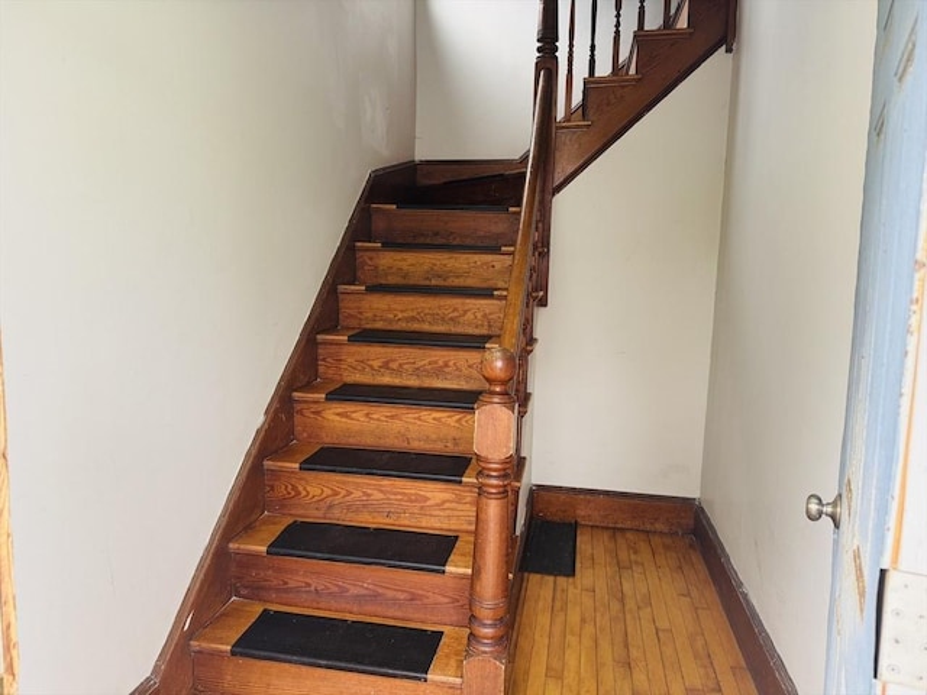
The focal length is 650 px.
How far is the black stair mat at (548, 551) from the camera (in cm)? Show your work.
Endpoints: (548, 519), (548, 575)
Physical span: about 26.2 cm
Apparent span = 575 - 519 = 56 px
Distance = focal length * physical span / apparent span = 650 * 26.2 / 56 = 304.1 cm
